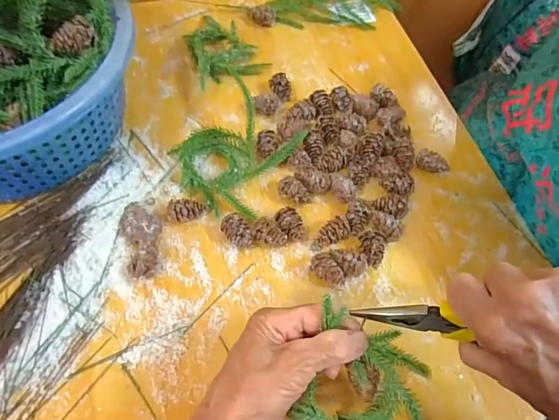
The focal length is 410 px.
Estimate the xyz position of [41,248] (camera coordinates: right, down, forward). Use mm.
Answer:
(-207, 35, 374)

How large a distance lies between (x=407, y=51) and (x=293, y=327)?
16.63 inches

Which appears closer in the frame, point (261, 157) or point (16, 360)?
point (16, 360)

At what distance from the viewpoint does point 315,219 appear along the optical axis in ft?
1.31

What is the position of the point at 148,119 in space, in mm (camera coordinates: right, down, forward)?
(-141, -97, 464)

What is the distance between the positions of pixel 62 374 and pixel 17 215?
0.521 feet

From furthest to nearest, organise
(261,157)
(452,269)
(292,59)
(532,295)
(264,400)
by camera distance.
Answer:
(292,59) → (261,157) → (452,269) → (264,400) → (532,295)

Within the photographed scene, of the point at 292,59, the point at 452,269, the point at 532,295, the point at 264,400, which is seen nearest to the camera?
the point at 532,295

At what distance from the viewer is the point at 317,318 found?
277 mm

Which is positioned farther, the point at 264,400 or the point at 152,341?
the point at 152,341

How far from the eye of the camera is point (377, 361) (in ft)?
0.86

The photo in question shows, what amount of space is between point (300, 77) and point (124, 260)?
295 millimetres

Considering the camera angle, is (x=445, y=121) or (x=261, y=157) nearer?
(x=261, y=157)

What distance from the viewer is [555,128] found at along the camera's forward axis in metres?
0.30

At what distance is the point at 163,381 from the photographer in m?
0.32

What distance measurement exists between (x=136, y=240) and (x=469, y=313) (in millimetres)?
284

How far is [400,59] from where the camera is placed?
0.53 metres

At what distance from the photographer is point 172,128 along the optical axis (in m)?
0.46

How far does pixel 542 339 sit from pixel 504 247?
0.711ft

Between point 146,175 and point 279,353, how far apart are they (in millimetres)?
249

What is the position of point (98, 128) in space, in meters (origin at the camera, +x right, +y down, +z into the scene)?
(-0.162, -0.072, 0.388)

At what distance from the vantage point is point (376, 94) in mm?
466

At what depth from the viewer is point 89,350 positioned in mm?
331
